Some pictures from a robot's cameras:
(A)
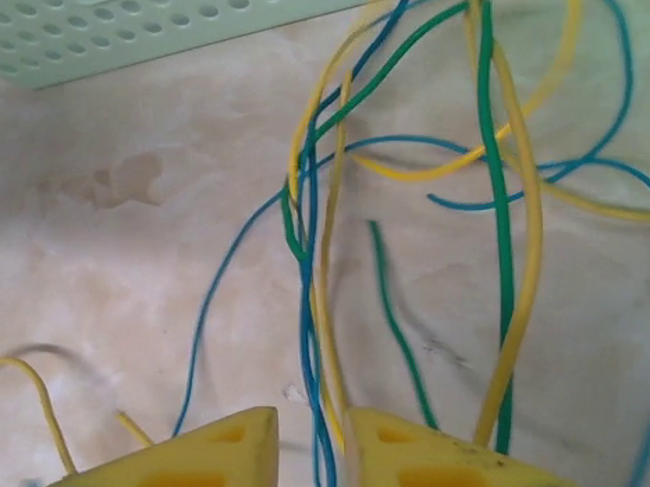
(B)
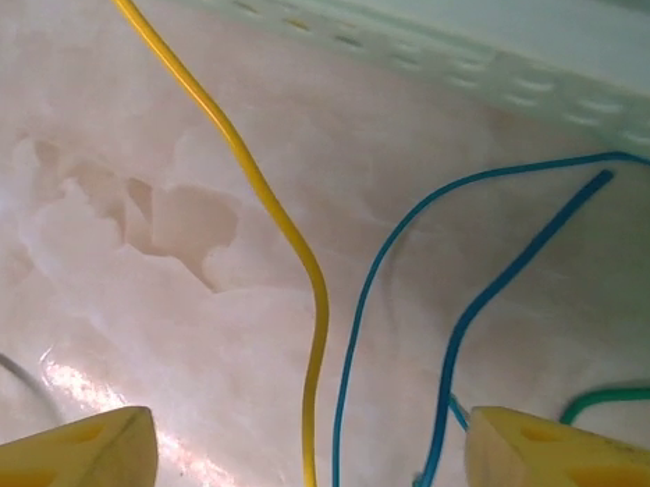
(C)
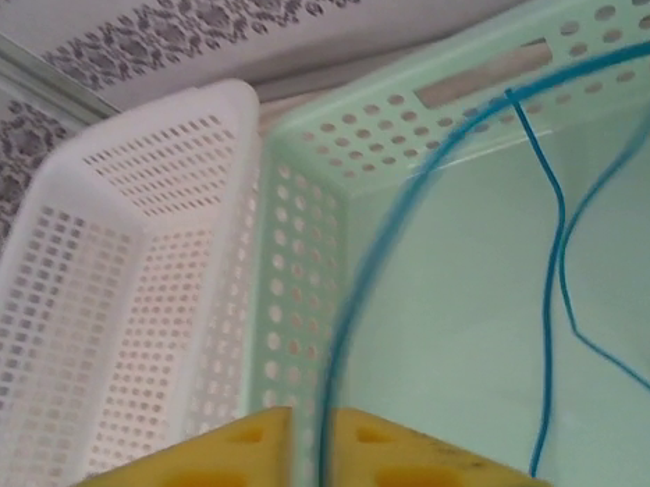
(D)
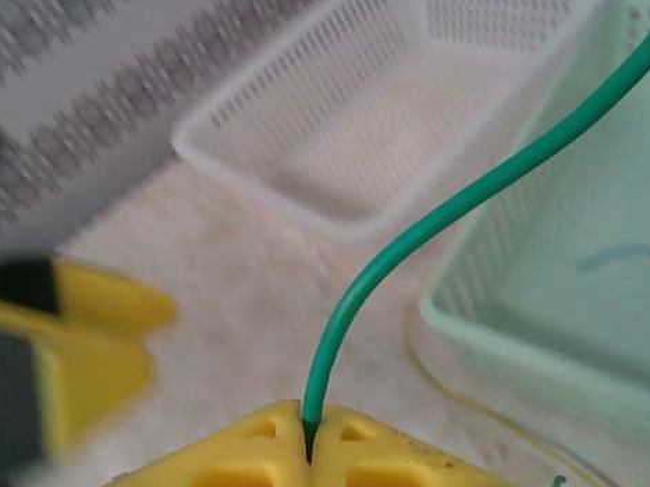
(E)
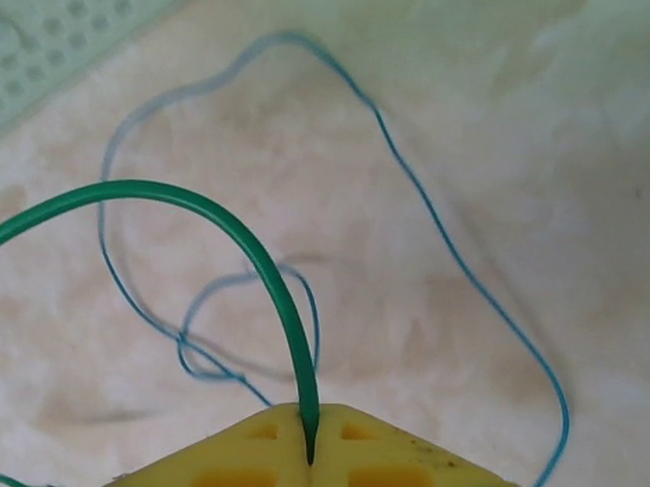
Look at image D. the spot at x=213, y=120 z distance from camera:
20.2 in
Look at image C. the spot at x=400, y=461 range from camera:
2.9 in
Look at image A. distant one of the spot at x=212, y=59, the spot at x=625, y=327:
the spot at x=212, y=59
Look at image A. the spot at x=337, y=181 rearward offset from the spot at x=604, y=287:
1.6 in
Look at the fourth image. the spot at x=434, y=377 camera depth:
15.0 in
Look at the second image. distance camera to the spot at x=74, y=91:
6.9 in
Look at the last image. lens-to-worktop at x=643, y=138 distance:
7.7 in
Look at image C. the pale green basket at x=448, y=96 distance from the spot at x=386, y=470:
9.8 in
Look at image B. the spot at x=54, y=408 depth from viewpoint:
6.9 in
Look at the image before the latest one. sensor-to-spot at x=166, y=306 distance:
10.9 in
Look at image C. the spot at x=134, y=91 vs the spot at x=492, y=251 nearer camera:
the spot at x=492, y=251
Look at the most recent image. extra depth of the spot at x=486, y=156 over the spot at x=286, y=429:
5.2 in
